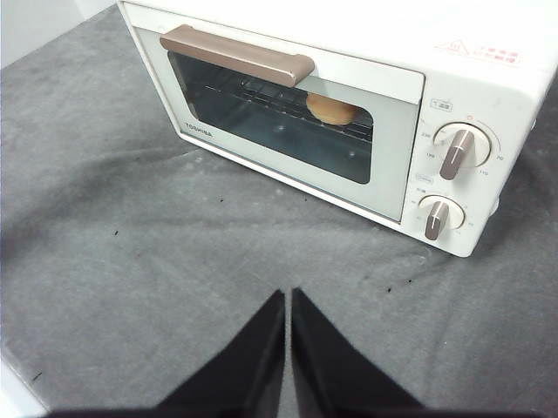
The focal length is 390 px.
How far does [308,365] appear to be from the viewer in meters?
0.089

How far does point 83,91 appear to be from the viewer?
0.653m

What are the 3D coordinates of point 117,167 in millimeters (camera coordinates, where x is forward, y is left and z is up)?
(526, 225, 54)

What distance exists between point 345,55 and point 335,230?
199mm

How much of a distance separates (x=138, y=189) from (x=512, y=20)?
42.3cm

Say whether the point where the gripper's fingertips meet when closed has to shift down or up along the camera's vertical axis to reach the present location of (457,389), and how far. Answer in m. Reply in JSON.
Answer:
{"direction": "down", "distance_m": 0.114}

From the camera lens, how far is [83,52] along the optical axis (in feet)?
2.413

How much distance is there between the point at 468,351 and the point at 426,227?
111mm

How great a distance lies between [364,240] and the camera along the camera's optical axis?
0.408 meters

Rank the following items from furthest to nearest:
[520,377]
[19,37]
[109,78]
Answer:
[19,37]
[109,78]
[520,377]

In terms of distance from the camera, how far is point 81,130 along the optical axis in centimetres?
58.8

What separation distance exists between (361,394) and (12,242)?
52.1 cm

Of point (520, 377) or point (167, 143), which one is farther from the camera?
point (167, 143)

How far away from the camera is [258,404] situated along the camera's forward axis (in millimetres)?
78

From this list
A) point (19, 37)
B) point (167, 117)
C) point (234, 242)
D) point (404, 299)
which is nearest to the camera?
point (404, 299)

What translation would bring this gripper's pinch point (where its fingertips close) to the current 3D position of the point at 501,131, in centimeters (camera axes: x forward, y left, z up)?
(11.8, -13.0, 7.6)

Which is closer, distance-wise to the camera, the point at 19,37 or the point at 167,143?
the point at 167,143

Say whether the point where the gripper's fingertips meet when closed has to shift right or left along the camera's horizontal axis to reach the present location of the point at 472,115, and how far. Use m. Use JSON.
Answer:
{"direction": "right", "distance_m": 0.115}

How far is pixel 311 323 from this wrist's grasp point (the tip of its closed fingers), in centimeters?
2.6

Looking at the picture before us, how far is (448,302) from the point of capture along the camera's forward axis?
1.169 feet

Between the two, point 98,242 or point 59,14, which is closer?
point 98,242

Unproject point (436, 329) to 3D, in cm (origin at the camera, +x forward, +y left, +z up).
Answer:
(34.3, -13.0, -10.6)

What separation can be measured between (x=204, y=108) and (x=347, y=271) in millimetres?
252

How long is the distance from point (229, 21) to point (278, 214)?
0.208m

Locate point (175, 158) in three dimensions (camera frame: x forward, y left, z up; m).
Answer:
(0.523, 0.147, 0.065)

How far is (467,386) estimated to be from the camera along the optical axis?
0.313m

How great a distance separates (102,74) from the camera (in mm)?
677
